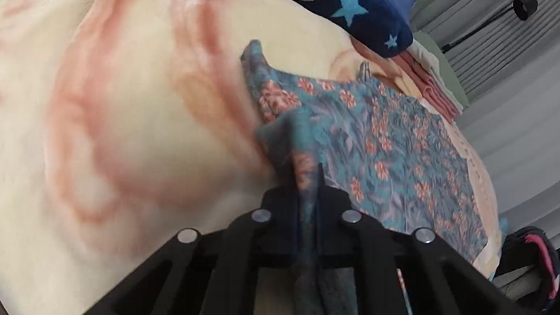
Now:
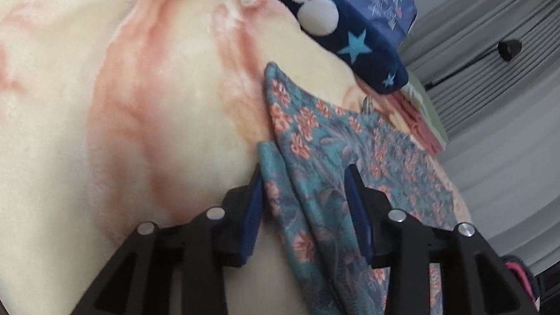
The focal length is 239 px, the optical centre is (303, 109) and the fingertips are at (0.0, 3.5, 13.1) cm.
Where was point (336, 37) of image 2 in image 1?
[327, 1]
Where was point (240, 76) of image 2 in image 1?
[195, 51]
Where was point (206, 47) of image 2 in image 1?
[159, 29]
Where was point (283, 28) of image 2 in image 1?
out of view
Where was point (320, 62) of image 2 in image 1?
[304, 28]
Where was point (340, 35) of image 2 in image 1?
out of view
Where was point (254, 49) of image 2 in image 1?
[218, 22]
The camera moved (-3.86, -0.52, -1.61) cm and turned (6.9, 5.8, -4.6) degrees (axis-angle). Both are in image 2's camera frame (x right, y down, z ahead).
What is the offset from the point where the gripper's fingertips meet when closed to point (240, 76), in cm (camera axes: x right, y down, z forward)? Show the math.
Match in image 1: (195, 51)
Lens distortion: too large to triangulate
Depth by eye ~ 14.7 cm
Right of the camera = (x - centre x) * depth / focal length = (240 - 303) * 14.7 / 239 = -3.9 cm
Down from the camera = (y - centre y) * depth / focal length = (76 - 109) * 14.7 / 239 = -2.0 cm
From the fingertips = (right, down, depth) - fingertips = (-3.9, -2.0, 14.7) - (0.0, 3.5, 13.1) = (-3.9, -5.5, 1.6) cm
Between the fingers? no
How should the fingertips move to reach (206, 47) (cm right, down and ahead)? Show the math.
Match in image 1: (159, 29)
Lens distortion: too large to triangulate
Depth by eye ~ 13.6 cm
Right of the camera ~ -6.1 cm
Down from the camera ~ -3.8 cm
From the fingertips = (right, down, depth) - fingertips = (-6.1, -3.8, 13.6) - (0.0, 3.5, 13.1) = (-6.1, -7.3, 0.5) cm
Between the fingers? no
